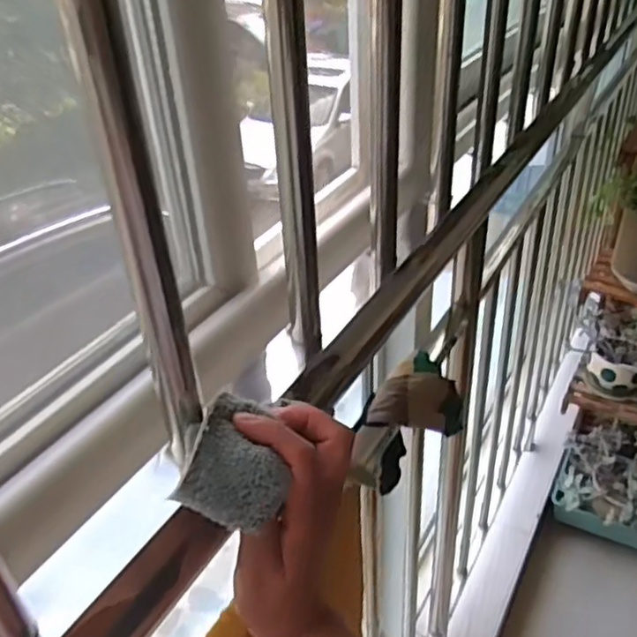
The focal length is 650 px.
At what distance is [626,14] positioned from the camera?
48.76 inches

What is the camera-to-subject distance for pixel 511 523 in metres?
1.38

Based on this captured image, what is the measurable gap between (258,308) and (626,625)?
136.4cm

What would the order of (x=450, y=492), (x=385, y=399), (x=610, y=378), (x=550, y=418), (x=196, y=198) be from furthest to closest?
(x=550, y=418) > (x=610, y=378) > (x=450, y=492) > (x=385, y=399) > (x=196, y=198)

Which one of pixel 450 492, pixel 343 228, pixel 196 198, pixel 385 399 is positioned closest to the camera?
pixel 196 198

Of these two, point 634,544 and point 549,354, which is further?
point 549,354

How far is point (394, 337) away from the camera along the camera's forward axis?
0.86 meters

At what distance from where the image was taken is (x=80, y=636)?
0.30 meters

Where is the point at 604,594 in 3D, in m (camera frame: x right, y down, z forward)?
(0.634, 0.610, 1.432)

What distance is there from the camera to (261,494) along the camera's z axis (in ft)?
1.09

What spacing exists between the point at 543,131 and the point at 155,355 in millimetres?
716

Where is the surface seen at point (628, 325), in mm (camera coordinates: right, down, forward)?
(705, 15, 1472)

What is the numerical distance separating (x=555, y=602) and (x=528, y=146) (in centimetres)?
107.1

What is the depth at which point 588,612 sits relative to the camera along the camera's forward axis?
1415mm

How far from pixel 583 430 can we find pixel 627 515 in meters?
0.29

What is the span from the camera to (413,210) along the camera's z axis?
663mm

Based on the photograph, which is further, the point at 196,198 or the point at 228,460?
the point at 196,198

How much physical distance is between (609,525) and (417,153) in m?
1.06

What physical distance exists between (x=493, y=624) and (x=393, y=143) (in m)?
1.10

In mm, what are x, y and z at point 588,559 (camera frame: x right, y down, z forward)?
(606, 543, 1456)

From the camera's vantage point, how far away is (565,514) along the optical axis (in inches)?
56.88

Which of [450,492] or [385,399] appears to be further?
[450,492]

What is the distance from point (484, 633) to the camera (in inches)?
49.46
